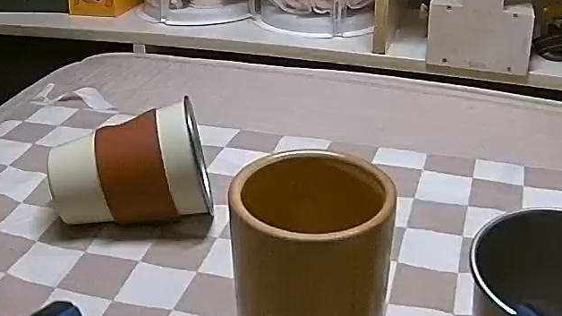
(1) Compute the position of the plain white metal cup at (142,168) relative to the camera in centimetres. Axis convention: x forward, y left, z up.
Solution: (42.6, 10.4, -1.7)
